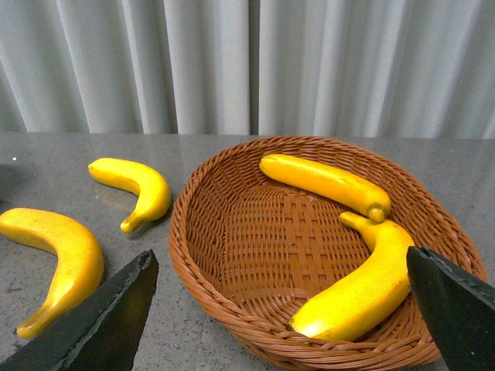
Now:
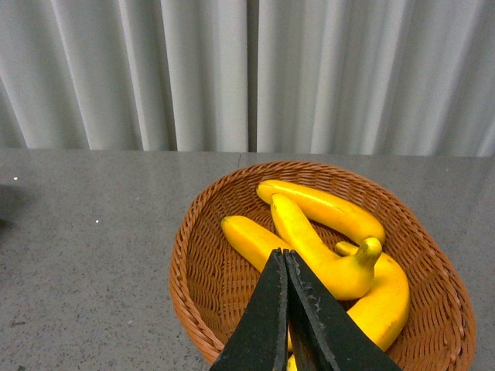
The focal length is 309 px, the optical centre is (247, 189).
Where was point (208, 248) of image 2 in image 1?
[208, 217]
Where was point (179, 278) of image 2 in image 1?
[179, 239]
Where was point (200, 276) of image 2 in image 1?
[200, 242]
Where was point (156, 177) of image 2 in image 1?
[157, 157]
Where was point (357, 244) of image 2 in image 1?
[362, 214]
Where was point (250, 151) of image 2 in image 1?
[251, 134]
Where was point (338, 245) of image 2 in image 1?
[342, 215]
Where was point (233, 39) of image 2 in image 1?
[235, 18]
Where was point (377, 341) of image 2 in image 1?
[384, 299]
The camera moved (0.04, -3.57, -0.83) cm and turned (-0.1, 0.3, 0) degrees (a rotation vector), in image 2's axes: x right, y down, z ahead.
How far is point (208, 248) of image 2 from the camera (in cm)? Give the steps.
In image 1: (208, 217)
Lens distortion: small
Corrected for the turn = (208, 217) rotated by (0.1, -0.3, 0) degrees = (206, 216)
Disparity in y = 216 - 248 = -32 px
Pixels from centre = 216 - 189 = 27 px
Depth = (focal length * move down - pixels from centre * move ahead) / disparity = (309 * (-3.57) - 27 * (-0.83)) / (-32) = (-1103.13 - (-22.41)) / (-32) = -1080.72 / (-32) = 33.8 cm
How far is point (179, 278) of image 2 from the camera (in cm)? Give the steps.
In image 1: (179, 239)
Lens distortion: small
Corrected for the turn = (179, 239) rotated by (0.1, -0.3, 0) degrees = (177, 239)
Disparity in y = 239 - 278 = -39 px
Pixels from centre = 239 - 189 = 50 px
Depth = (focal length * move down - pixels from centre * move ahead) / disparity = (309 * (-3.57) - 50 * (-0.83)) / (-39) = (-1103.13 - (-41.5)) / (-39) = -1061.63 / (-39) = 27.2 cm
